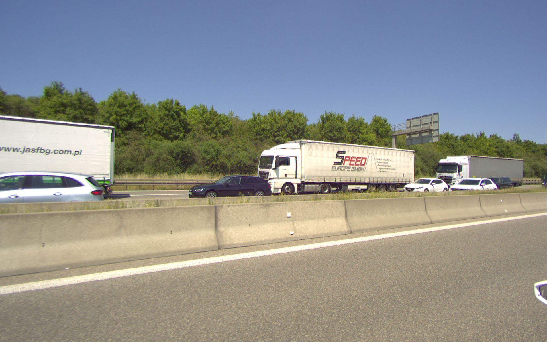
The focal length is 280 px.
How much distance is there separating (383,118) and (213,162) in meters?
43.9

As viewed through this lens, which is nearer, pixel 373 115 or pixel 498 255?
pixel 498 255

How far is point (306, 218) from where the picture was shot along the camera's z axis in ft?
22.0

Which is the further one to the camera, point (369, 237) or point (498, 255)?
point (369, 237)

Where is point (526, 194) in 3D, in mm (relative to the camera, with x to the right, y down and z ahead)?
(11828, 958, 13247)

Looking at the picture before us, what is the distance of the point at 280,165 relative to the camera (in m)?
20.6

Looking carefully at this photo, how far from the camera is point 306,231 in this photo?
6541 mm

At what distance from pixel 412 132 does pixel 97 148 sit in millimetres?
36445

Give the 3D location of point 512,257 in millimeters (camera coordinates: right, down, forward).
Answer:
(4388, 1505, 5189)

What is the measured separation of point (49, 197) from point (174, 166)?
26.7m

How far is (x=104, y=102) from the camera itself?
1605 inches

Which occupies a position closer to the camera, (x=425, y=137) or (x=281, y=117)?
(x=425, y=137)

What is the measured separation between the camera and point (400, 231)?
7.29 m

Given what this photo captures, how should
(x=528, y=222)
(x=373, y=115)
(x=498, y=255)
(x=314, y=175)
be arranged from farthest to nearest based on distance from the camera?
(x=373, y=115) → (x=314, y=175) → (x=528, y=222) → (x=498, y=255)

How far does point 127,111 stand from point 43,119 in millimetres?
8835

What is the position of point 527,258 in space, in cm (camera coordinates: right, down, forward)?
(462, 151, 514)

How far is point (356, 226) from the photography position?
7.34 meters

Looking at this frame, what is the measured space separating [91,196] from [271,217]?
5851 mm

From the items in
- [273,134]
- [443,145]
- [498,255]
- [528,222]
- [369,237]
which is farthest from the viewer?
[443,145]

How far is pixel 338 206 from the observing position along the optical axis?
7.29m

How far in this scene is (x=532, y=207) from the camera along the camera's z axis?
13.0 metres

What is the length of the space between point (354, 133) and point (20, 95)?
177 ft

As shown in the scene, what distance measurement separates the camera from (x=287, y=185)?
21.1 meters
